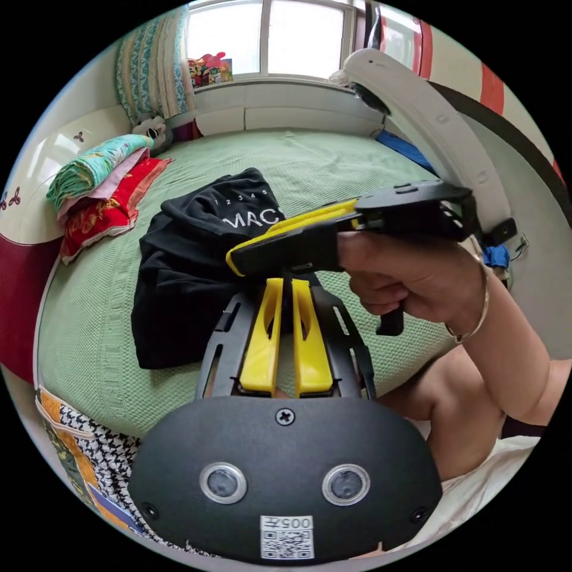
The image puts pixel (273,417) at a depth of 0.05 m.
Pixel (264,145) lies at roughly 0.72 m from the camera.
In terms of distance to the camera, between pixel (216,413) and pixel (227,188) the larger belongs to pixel (227,188).
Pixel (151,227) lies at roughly 0.30 m from the camera.
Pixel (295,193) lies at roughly 0.42 m from the camera.
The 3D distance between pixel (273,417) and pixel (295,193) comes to 0.49 m.
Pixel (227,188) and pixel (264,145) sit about 0.70 m from each other.
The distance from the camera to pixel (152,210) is 0.41 m.
